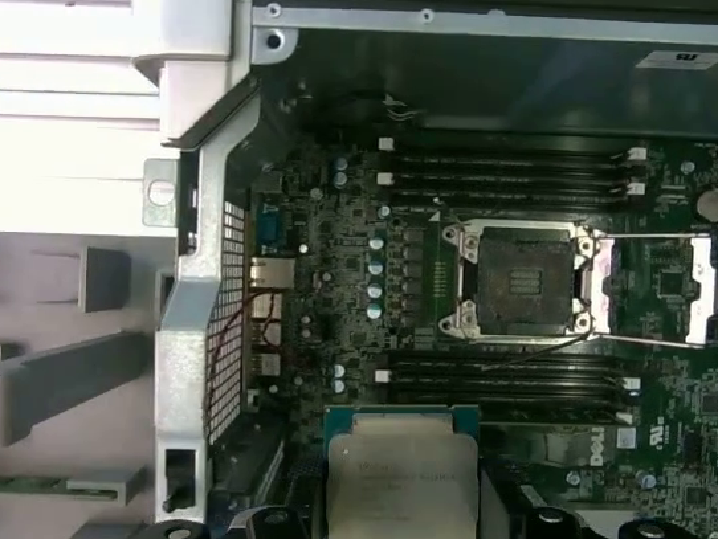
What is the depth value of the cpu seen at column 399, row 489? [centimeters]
14.2
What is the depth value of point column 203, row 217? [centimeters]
18.7
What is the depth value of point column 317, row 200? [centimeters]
32.4
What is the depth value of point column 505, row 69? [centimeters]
21.5
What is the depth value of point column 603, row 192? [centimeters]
31.7
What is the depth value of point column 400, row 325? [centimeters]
32.2
